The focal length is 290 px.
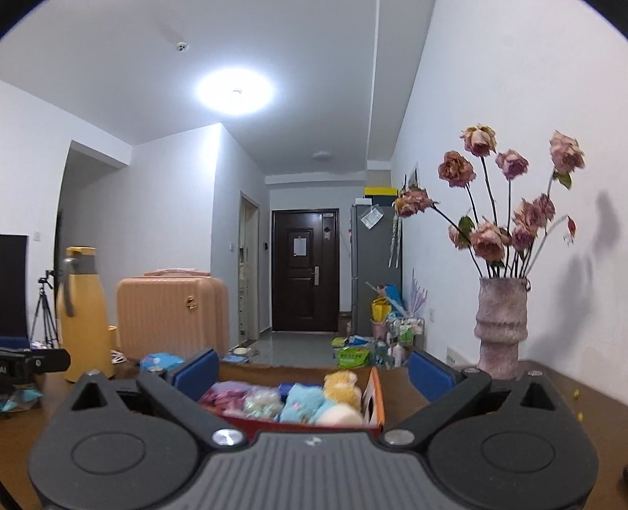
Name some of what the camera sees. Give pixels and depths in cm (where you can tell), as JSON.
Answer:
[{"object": "shiny clear bag", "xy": [261, 402]}, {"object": "white foam roll", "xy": [340, 416], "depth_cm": 34.9}, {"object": "blue plush toy", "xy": [302, 402], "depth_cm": 39.6}, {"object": "yellow plush toy", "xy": [342, 387], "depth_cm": 45.9}]

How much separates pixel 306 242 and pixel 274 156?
163.4 centimetres

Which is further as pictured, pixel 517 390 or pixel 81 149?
pixel 81 149

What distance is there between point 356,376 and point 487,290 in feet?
1.165

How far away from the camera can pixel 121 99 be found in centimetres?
201.0

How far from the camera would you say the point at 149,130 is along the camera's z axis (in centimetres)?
274.9

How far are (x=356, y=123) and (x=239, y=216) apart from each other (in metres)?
1.906

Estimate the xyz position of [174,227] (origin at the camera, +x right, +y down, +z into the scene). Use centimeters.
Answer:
(-156.4, -61.6, 292.8)

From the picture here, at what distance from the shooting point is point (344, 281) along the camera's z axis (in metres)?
4.989

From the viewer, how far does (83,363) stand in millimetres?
487

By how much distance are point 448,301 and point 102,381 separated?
68.51 inches

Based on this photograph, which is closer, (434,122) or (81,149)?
(434,122)

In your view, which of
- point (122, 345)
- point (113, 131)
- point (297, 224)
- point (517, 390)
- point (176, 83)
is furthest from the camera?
point (297, 224)

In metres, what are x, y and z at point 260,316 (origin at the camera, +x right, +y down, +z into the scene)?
(-0.882, 0.520, 4.587)

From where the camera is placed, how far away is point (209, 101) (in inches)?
94.34

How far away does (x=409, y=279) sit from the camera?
107.40 inches

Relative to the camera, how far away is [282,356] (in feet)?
11.704

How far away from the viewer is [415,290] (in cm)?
247.4
